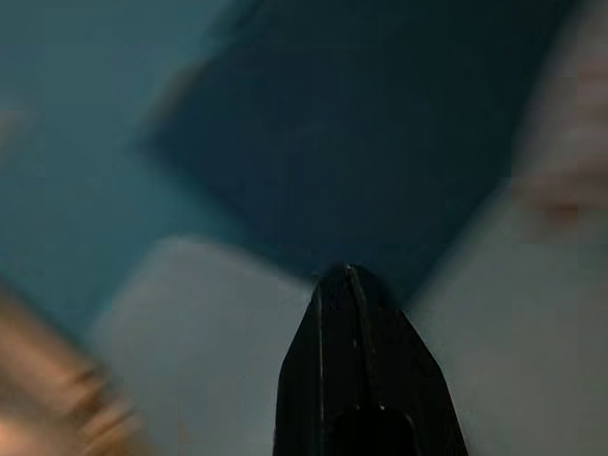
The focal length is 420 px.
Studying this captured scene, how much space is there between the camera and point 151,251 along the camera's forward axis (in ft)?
2.83

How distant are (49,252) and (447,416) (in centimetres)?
97.0

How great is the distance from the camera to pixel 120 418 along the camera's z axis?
78.5 cm

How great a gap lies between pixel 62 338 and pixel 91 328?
6.0 cm

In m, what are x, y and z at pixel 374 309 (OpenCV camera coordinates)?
(0.014, 0.016, 0.083)

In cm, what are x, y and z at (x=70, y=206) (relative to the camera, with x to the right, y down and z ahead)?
(-47.7, -4.4, 86.7)

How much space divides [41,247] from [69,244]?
60mm

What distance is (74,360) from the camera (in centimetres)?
84.9

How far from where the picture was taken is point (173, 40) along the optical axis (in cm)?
87.2

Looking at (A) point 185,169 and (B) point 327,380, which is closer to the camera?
(B) point 327,380

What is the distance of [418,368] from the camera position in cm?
7.2

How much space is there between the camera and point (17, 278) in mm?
876

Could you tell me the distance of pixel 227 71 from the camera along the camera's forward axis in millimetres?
798

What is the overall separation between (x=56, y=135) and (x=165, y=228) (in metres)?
0.29

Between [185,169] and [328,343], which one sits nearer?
[328,343]

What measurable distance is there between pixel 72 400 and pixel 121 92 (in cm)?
61.8

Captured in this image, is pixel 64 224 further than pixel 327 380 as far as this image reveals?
Yes

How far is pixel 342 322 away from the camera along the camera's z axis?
0.263 ft

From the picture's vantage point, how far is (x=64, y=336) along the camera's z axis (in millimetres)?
872

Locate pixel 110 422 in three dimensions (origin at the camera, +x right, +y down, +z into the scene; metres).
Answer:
(-0.358, 0.360, 0.790)

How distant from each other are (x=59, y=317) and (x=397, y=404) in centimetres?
96.8
